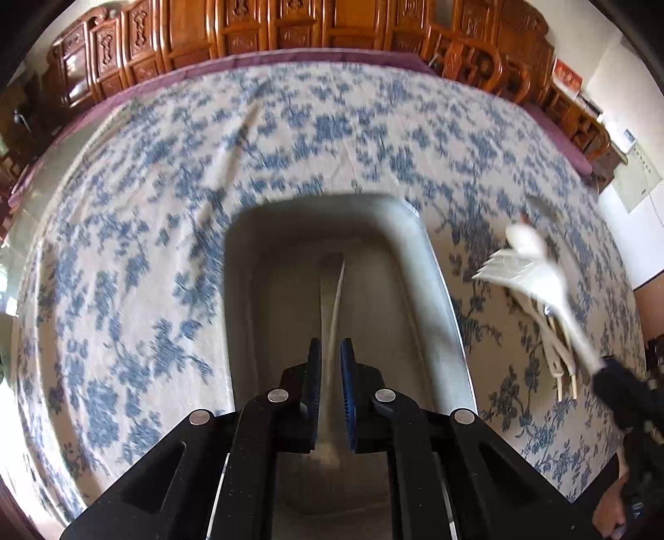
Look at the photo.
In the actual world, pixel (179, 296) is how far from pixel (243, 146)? approx. 17.9 cm
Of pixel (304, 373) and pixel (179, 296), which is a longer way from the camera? pixel (179, 296)
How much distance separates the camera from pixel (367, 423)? approx. 6.8 cm
